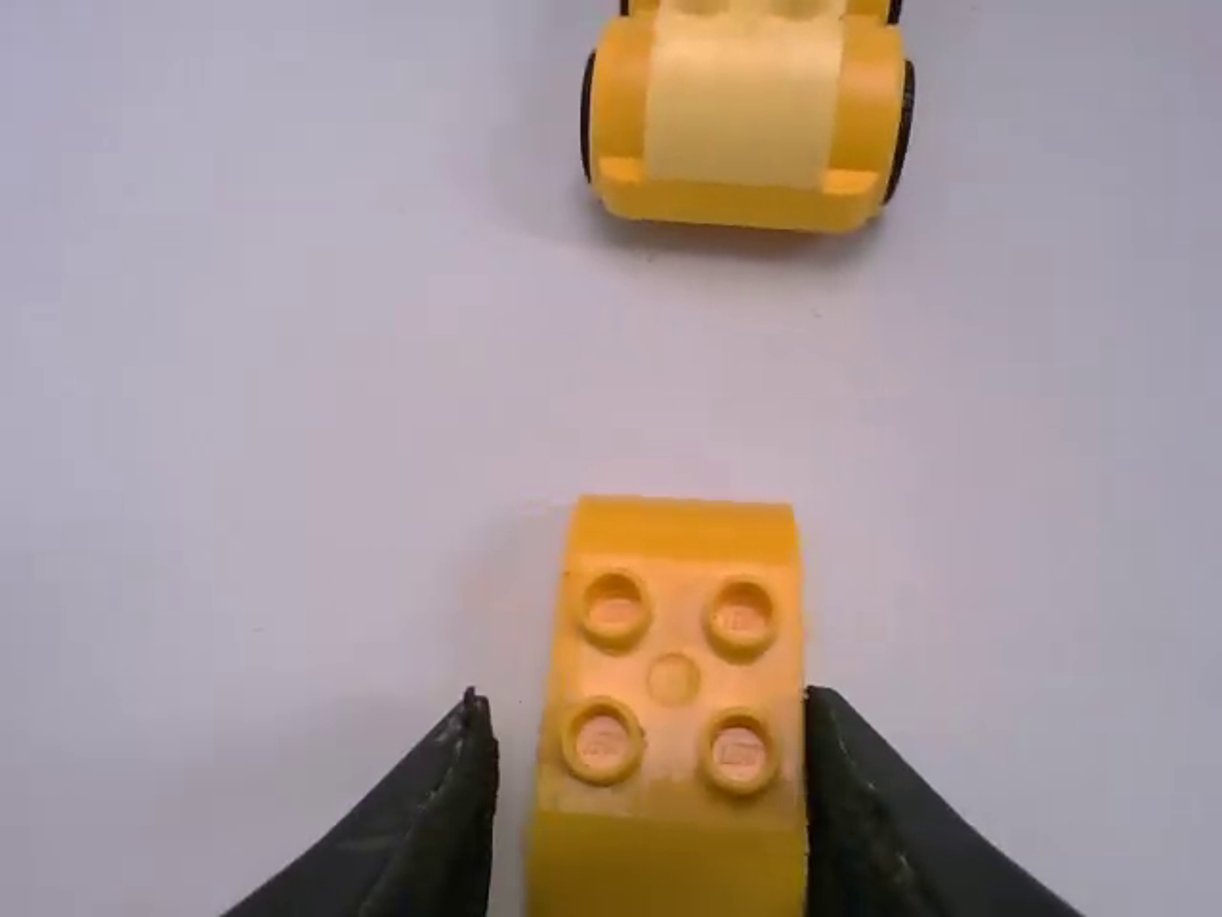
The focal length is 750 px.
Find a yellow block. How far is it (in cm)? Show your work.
Location: (669, 782)
Edge pixels: (547, 707), (800, 707)
Size in pixels = 800 − 547 = 253 px
True size ≈ 2.9 cm
Depth = focal length × true size / size in pixels = 750 × 2.9 / 253 = 8.6 cm
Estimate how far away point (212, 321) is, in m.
0.151
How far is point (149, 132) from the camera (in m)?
0.181
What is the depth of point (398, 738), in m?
0.110
